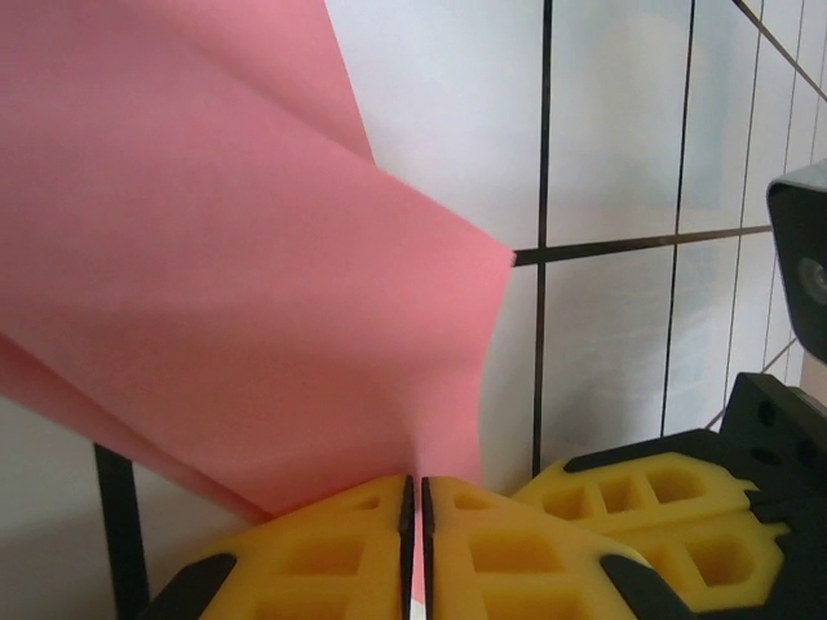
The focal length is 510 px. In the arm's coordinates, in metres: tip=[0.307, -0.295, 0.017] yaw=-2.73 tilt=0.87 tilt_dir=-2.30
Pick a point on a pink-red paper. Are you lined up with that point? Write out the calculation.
Pink-red paper: at (234, 304)
Going straight down, the gripper lands at: (389, 485)
Offset right in the image ~ -0.035 m
Offset up in the image ~ 0.039 m
Image right, in the arm's axes = (cos(yaw), sin(yaw)) = (cos(-2.73), sin(-2.73)) = (-0.916, -0.400)
Image up, in the arm's axes = (-sin(yaw), cos(yaw)) = (0.400, -0.916)
Move = offset right * image right + offset up * image up = -0.035 * (-0.916, -0.400) + 0.039 * (0.400, -0.916) = (0.048, -0.022) m
Goal = tip + move = (0.307, -0.295) + (0.048, -0.022) = (0.355, -0.317) m
Distance to move = sqrt(0.048**2 + (-0.022)**2) = 0.053 m
Lined up (within 0.02 m)? 0.053 >= 0.02, so no
